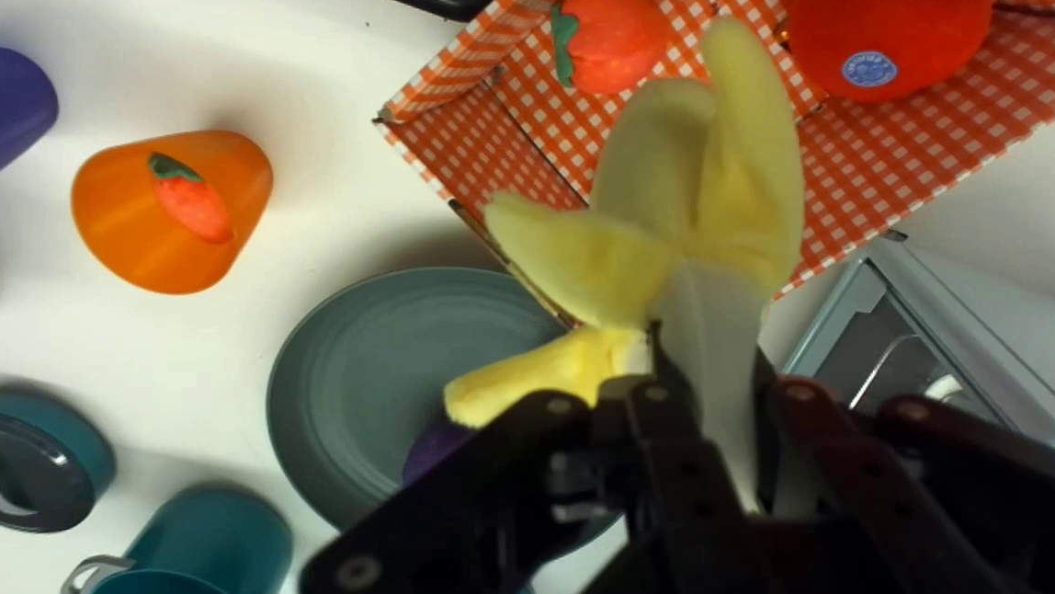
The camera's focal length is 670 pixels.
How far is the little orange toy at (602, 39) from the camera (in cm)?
31.1
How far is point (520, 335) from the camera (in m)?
0.436
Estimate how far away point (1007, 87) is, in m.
0.281
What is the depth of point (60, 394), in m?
0.473
